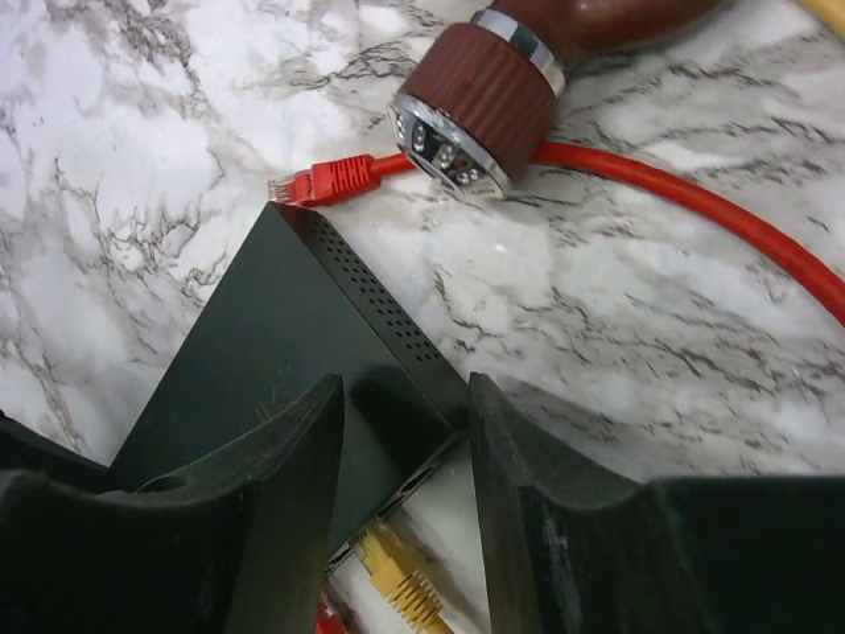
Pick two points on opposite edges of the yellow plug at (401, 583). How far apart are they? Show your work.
True span ≈ 1.4 cm
Edges: (382, 594), (422, 573)
Apparent span = √((422 - 382)² + (594 - 573)²) = 45 px
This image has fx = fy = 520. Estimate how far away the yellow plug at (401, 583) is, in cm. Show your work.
Distance = focal length × true span / apparent span = 520 × 1.4 / 45 = 16.2 cm
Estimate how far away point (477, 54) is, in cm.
11.9
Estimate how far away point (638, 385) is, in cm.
13.7
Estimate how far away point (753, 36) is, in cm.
12.2
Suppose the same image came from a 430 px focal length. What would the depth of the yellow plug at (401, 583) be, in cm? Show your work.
Distance = focal length × true span / apparent span = 430 × 1.4 / 45 = 13.4 cm
